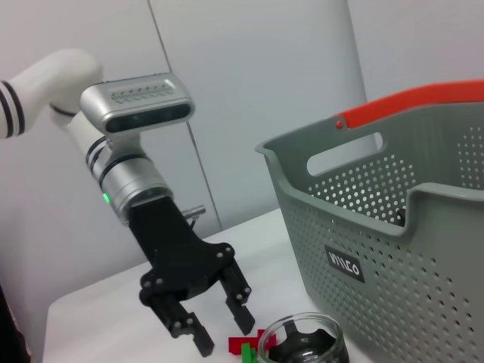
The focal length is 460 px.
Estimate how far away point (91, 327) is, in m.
0.654
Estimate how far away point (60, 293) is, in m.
0.827
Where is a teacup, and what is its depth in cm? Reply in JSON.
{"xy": [302, 350], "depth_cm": 43.1}
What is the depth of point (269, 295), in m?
0.594
